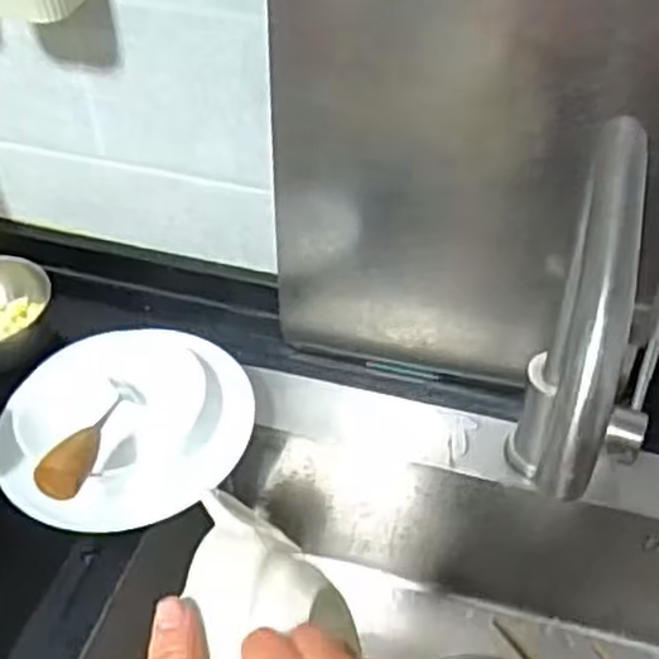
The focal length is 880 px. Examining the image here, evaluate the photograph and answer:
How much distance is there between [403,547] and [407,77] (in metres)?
0.408

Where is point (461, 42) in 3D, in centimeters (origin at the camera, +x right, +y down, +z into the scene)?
(8.7, -18.8, 58.2)

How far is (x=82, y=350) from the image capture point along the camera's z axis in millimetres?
713

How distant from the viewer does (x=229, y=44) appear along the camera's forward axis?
0.645m

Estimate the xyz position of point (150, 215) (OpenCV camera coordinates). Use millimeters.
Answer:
(-155, -99, 783)

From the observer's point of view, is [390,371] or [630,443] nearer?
[630,443]

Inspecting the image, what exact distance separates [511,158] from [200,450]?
321 millimetres

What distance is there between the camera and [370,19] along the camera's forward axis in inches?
23.03

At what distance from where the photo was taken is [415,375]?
2.458 ft

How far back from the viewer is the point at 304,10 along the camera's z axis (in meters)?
0.591

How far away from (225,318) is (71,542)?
259 millimetres

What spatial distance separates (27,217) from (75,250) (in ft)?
0.169

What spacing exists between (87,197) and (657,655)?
2.128 feet

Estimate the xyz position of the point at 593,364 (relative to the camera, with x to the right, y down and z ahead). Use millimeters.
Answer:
(107, 14, 353)

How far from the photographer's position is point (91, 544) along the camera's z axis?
2.135 feet

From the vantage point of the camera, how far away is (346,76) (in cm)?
61.2

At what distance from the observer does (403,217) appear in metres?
0.669

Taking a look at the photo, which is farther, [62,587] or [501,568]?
[501,568]

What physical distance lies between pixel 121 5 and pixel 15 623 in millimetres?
445

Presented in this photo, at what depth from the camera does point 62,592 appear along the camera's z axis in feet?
2.065

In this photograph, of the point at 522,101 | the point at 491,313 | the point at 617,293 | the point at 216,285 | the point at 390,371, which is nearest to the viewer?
the point at 617,293

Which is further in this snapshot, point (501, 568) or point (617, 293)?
point (501, 568)

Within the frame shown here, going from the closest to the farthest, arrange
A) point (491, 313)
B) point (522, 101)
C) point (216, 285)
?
1. point (522, 101)
2. point (491, 313)
3. point (216, 285)
